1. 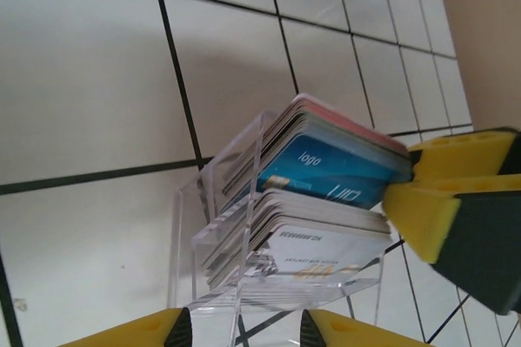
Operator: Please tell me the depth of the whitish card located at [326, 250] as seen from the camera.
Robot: 15.6 cm
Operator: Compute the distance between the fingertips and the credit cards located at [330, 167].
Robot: 7.8 cm
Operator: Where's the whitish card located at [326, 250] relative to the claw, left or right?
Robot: right
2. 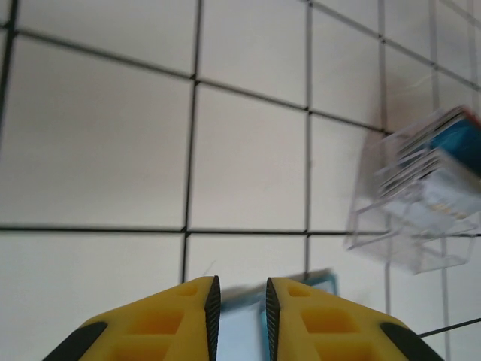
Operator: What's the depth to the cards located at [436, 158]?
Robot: 22.2 cm
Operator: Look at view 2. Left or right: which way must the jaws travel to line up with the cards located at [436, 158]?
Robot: right
